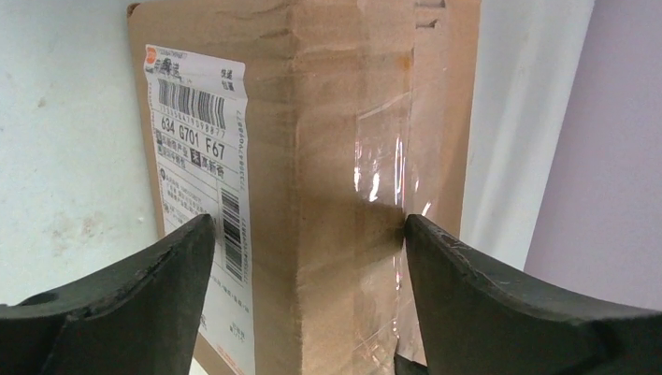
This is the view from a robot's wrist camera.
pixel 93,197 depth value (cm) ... 18.0
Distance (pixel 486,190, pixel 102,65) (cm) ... 46.2
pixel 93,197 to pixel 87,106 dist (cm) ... 4.2
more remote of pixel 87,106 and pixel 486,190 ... pixel 486,190
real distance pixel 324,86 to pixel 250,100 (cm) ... 2.1
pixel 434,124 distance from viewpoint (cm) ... 14.4
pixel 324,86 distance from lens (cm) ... 10.0
